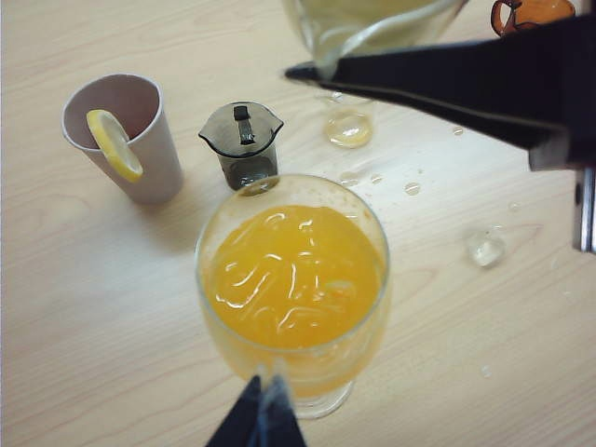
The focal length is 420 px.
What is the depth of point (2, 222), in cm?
38.1
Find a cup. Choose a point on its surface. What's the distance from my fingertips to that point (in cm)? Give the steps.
Where the fingertips would meet: at (264, 394), depth ≈ 9.5 cm
Cup: at (133, 98), depth ≈ 34.5 cm
Forward = object depth − fingertip depth = 34.5 − 9.5 = 25.0 cm
Right of the fingertips ≈ -13.1 cm
Down from the fingertips ≈ -14.1 cm
Distance = √(forward² + right² + down²) = √(25.0² + (-13.1)² + (-14.1)²) = 31.6 cm
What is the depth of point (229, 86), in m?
0.454
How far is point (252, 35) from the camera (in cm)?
49.1
